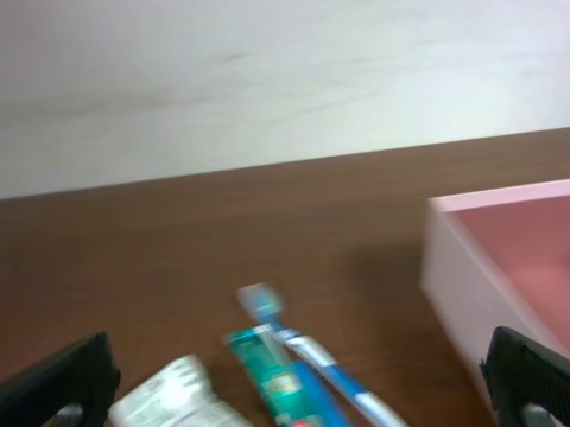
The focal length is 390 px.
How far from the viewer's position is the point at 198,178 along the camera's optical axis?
0.61 m

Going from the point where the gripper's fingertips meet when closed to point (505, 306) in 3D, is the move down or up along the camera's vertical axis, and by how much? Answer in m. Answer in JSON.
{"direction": "down", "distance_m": 0.021}

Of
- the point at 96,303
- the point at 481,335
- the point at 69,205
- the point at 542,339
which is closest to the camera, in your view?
the point at 542,339

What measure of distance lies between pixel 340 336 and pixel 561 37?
0.56 m

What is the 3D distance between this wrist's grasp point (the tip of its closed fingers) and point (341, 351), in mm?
222

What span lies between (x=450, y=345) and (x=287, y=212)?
0.26 metres

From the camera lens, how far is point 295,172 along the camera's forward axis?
588mm

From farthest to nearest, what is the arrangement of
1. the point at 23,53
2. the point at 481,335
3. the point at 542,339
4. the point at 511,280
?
the point at 23,53 > the point at 511,280 > the point at 481,335 > the point at 542,339

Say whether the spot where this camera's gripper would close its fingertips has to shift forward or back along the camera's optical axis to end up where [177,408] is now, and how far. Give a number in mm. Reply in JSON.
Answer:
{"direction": "forward", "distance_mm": 146}

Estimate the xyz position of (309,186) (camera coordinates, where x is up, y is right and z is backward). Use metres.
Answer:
(0.038, 0.035, -0.544)

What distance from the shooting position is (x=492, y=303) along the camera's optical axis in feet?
0.77

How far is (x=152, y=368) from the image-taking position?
310mm

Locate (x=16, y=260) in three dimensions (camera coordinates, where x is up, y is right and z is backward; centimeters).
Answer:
(-5.6, -32.0, -47.2)

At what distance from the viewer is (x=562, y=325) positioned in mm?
292

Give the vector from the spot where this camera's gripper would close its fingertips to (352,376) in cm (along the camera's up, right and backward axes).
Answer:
(-8.6, 4.6, -18.5)

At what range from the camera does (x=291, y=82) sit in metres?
0.56

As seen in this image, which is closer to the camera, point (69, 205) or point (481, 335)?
point (481, 335)

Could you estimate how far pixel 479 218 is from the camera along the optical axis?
0.31m

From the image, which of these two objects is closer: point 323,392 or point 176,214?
point 323,392

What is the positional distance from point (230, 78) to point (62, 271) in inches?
12.84

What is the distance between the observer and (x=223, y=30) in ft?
1.70

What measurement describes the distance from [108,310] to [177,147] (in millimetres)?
295

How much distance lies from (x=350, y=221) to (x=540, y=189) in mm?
203

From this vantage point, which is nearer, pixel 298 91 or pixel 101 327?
pixel 101 327

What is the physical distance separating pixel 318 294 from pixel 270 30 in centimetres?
36.4

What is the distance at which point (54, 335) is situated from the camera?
1.168 feet

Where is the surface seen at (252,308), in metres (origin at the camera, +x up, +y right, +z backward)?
(-0.087, -0.029, -0.352)
